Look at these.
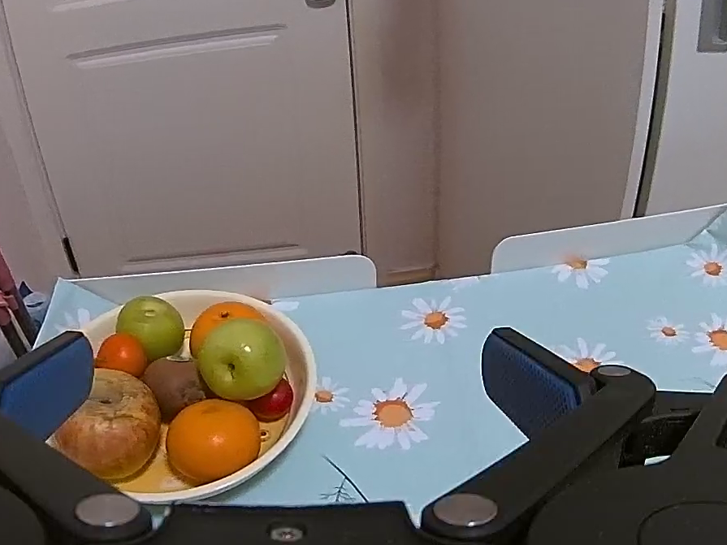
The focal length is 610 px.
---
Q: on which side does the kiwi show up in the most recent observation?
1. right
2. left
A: 2.
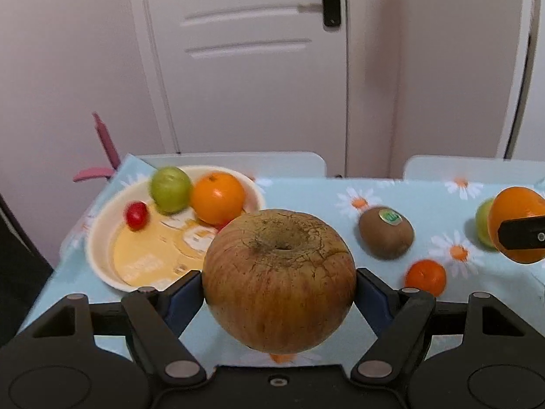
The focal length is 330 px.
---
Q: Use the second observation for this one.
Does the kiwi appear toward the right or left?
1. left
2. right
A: 2.
